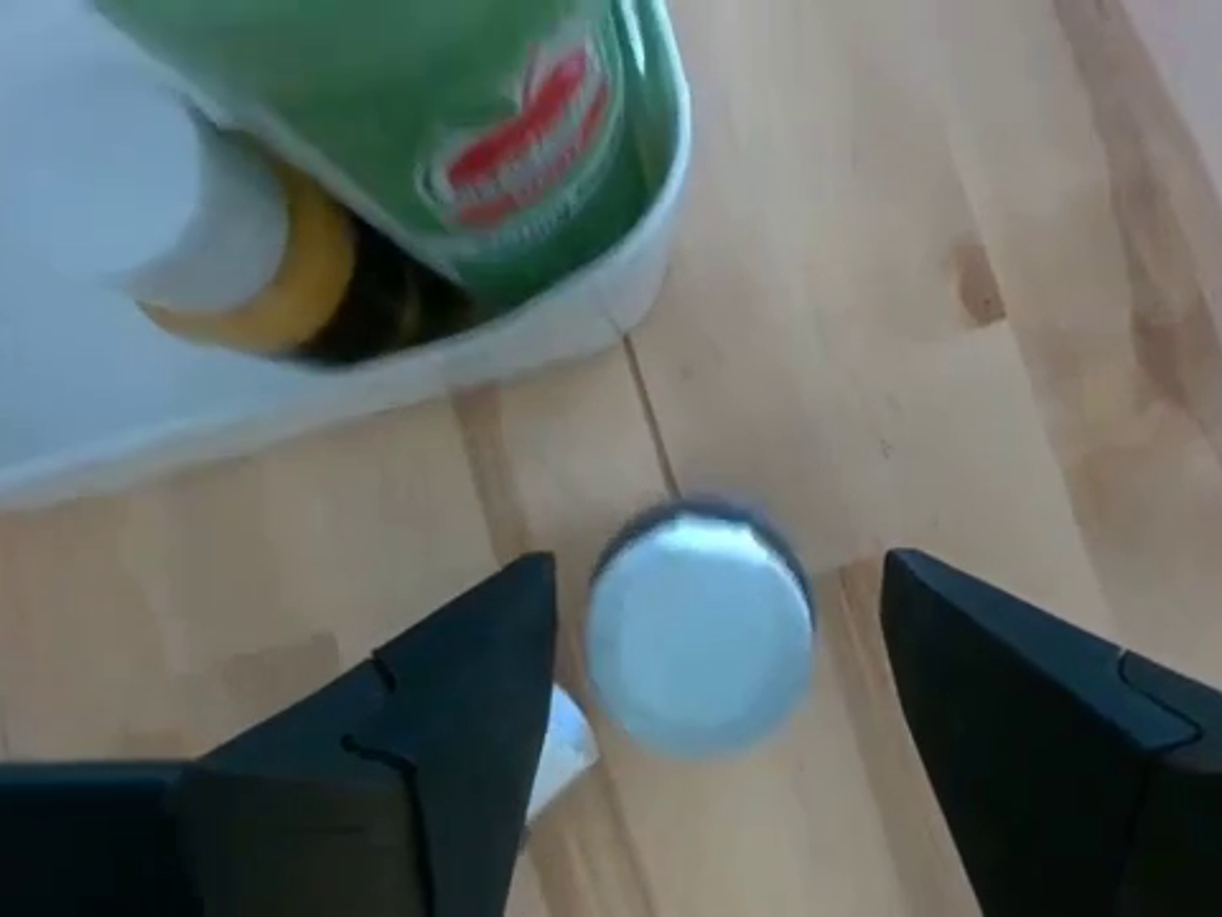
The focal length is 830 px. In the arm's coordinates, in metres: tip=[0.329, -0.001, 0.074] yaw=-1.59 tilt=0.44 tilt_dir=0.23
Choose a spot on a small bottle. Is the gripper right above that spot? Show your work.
Small bottle: at (164, 215)
Going straight down, the gripper lands at: (741, 591)
Gap right in the picture ≈ -0.067 m
Gap up in the picture ≈ 0.046 m
Picture right, in the arm's axes = (cos(yaw), sin(yaw)) = (cos(-1.59), sin(-1.59)) = (-0.019, -1.000)
Picture up, in the arm's axes = (-sin(yaw), cos(yaw)) = (1.000, -0.019)
Move = gap right × picture right + gap up × picture up = -0.067 × (-0.019, -1.000) + 0.046 × (1.000, -0.019) = (0.047, 0.066) m
Target = tip + move = (0.329, -0.001) + (0.047, 0.066) = (0.376, 0.065) m
Length of the move = √(0.047² + 0.066²) = 0.081 m
Lined up (within 0.02 m)? 0.081 ≥ 0.02, so no
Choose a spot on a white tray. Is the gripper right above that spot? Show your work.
White tray: at (34, 398)
Going straight down, the gripper lands at: (741, 591)
Gap right in the picture ≈ -0.176 m
Gap up in the picture ≈ 0.038 m
Picture right, in the arm's axes = (cos(yaw), sin(yaw)) = (cos(-1.59), sin(-1.59)) = (-0.019, -1.000)
Picture up, in the arm's axes = (-sin(yaw), cos(yaw)) = (1.000, -0.019)
Move = gap right × picture right + gap up × picture up = -0.176 × (-0.019, -1.000) + 0.038 × (1.000, -0.019) = (0.041, 0.175) m
Target = tip + move = (0.329, -0.001) + (0.041, 0.175) = (0.370, 0.174) m
Length of the move = √(0.041² + 0.175²) = 0.180 m
Lined up (within 0.02 m)? 0.180 ≥ 0.02, so no
